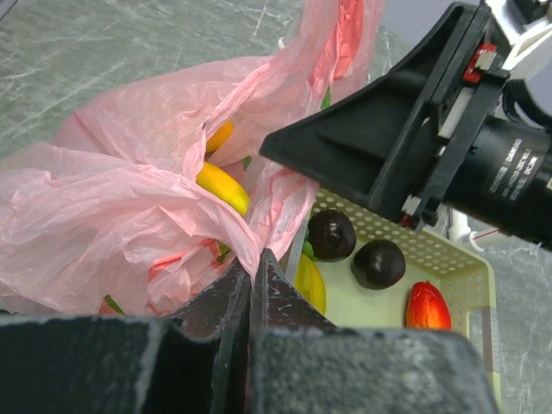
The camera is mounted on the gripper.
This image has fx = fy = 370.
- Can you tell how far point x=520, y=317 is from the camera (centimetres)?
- About 62.6 centimeters.
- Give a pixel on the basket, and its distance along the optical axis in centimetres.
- x=474, y=280, 50.9 centimeters
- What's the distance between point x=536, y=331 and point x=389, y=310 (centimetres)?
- About 33.0 centimeters.
